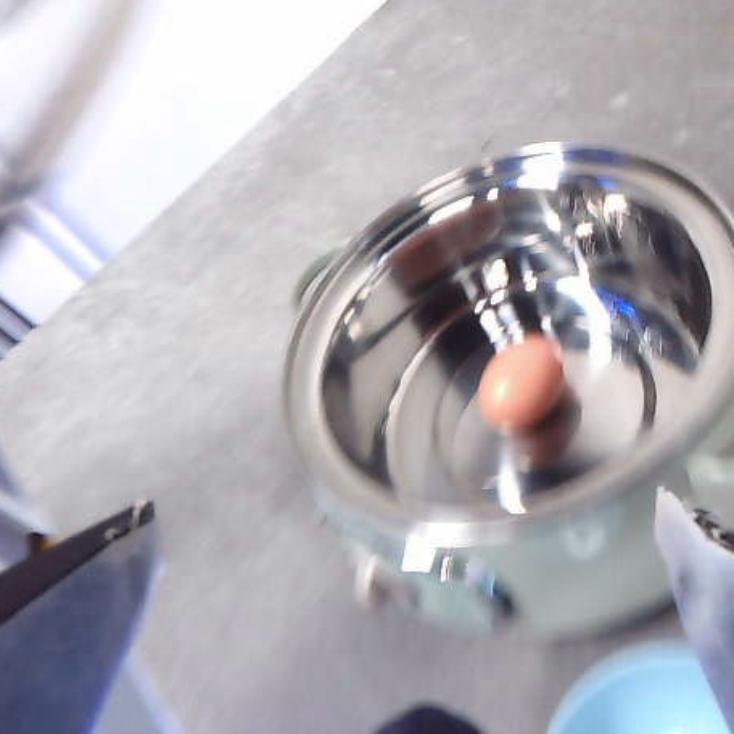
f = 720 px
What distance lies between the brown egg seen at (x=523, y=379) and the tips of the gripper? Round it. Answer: I'd put it at 26 cm.
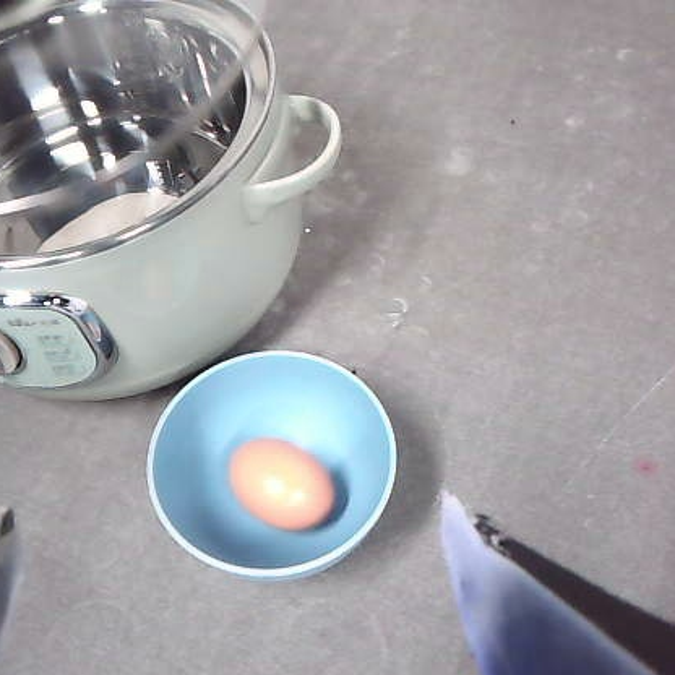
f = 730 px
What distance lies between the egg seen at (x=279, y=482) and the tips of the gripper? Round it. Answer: I'd put it at 23 cm.
